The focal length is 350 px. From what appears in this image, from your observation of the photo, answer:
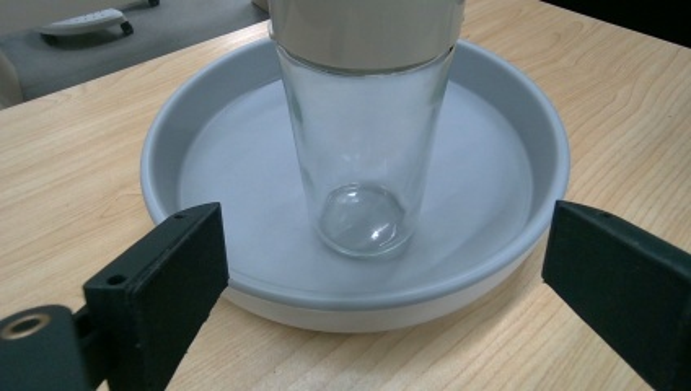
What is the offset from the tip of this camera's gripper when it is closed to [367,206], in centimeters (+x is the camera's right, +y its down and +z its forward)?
(-0.1, -0.2, 4.0)

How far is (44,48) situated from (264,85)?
1.927m

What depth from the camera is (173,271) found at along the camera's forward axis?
0.230ft

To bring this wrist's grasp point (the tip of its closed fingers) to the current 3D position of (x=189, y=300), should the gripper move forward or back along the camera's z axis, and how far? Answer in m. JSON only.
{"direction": "back", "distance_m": 0.036}

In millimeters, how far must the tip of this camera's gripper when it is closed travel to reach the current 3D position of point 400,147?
30

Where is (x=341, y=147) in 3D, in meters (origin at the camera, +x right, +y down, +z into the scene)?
(-0.001, -0.017, 0.127)

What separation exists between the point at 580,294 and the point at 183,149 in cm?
23.0

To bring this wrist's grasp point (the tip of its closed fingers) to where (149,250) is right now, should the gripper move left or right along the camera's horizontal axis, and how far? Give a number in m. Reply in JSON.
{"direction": "left", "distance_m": 0.050}

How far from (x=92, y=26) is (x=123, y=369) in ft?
6.570

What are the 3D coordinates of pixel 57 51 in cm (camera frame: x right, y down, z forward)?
(-129.2, -64.9, 158.0)

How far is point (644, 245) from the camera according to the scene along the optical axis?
7.0 centimetres

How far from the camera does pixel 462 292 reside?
5.69 inches

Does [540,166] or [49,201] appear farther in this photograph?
[49,201]

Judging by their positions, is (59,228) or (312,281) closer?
(312,281)

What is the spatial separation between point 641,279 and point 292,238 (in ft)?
0.514

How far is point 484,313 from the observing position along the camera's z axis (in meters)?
0.182

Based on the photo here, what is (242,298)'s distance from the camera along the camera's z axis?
0.153m

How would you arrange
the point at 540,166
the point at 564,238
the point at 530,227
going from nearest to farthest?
the point at 564,238
the point at 530,227
the point at 540,166

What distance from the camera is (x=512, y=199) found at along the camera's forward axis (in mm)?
210

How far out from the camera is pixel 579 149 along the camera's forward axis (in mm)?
258

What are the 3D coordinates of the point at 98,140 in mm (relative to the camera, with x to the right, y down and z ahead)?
(-196, -43, 279)

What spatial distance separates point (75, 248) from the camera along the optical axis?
8.43 inches

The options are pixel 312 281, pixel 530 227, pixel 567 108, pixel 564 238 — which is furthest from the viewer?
pixel 567 108

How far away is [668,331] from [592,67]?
0.348 metres

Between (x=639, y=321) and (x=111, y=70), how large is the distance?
182.4cm

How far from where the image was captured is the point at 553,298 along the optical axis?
18.5cm
